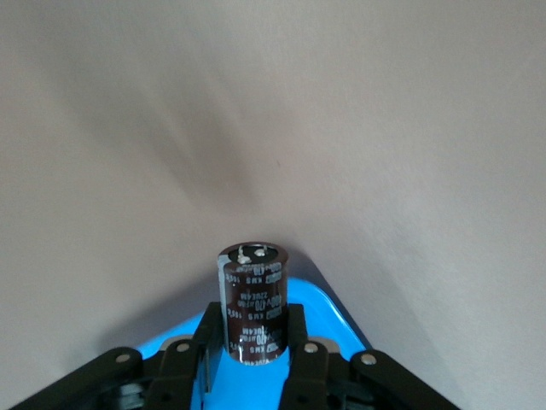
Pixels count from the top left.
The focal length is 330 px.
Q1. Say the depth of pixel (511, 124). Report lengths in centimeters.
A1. I'd estimate 21.1 centimeters.

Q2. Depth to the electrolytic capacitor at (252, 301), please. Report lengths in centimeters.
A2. Looks like 13.2 centimeters.

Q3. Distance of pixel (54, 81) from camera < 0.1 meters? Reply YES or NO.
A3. NO.

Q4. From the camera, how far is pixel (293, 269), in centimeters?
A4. 25.9 centimeters, roughly.

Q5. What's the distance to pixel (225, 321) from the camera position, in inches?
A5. Approximately 5.6 inches.

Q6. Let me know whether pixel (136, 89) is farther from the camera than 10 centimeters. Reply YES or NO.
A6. YES.

